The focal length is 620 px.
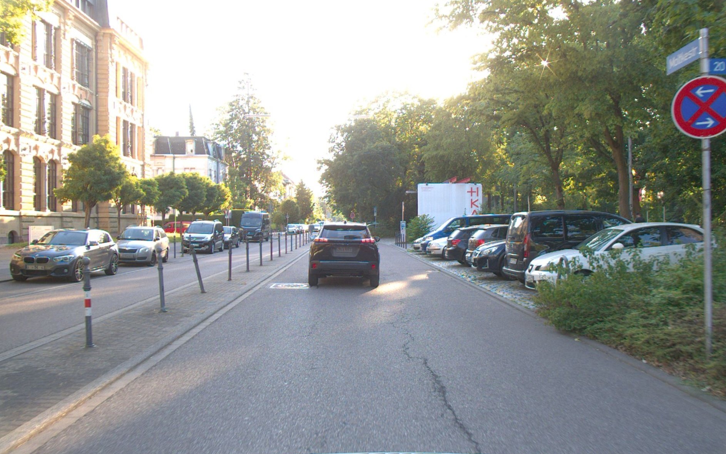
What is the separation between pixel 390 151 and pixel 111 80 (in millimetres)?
29932

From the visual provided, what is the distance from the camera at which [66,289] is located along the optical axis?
16.2 meters

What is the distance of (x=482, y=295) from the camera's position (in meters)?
13.9

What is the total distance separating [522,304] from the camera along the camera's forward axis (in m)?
12.0

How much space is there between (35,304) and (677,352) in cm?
1193

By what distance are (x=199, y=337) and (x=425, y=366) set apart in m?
3.33

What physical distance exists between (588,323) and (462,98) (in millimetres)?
16930

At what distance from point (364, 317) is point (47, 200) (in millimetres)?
38998

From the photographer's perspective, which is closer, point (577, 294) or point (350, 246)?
point (577, 294)

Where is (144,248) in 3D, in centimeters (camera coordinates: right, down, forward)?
(-853, 80, 2434)

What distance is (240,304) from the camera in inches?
465

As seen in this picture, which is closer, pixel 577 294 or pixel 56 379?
pixel 56 379

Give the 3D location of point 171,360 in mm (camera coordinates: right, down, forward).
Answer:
(-2200, 1459, 7173)

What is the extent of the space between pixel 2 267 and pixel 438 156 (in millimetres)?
34444

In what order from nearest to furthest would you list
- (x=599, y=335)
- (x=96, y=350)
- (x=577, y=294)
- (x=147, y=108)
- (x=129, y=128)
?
(x=96, y=350) < (x=599, y=335) < (x=577, y=294) < (x=129, y=128) < (x=147, y=108)

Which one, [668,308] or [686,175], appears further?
[686,175]

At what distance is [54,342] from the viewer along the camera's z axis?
26.7ft

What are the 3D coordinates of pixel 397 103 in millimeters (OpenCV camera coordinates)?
(4302, -14702, 77775)

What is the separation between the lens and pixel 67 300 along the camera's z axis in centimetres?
1327

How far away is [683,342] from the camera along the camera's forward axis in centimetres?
672

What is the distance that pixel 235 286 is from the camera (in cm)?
1503

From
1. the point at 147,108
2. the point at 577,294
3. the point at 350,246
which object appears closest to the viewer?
the point at 577,294

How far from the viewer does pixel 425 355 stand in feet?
24.3
